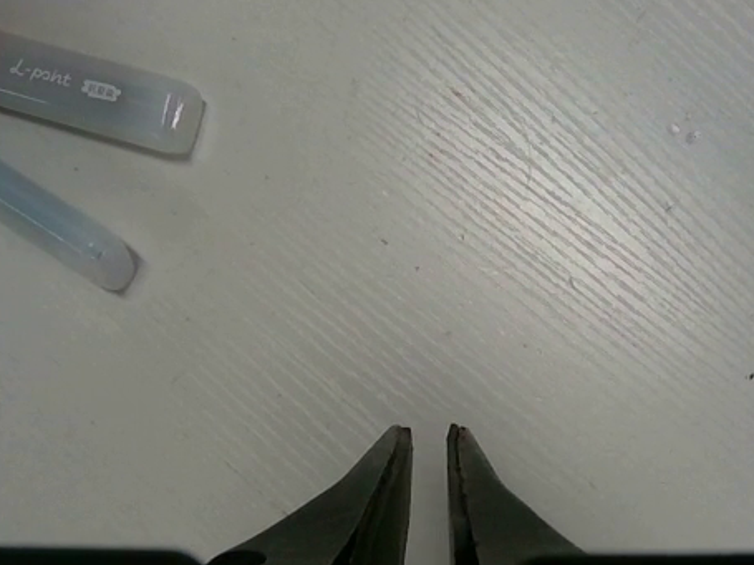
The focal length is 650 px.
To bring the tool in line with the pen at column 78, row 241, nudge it left.
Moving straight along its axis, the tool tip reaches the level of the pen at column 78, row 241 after 8 centimetres.
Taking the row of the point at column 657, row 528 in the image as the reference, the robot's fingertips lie above it.
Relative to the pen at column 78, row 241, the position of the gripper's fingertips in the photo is lower.
